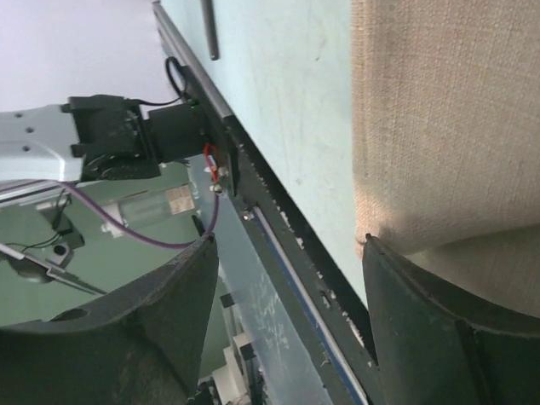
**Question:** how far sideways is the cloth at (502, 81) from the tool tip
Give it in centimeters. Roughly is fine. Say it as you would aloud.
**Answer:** right five centimetres

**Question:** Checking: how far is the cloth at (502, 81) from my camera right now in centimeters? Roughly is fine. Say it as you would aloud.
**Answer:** nine centimetres

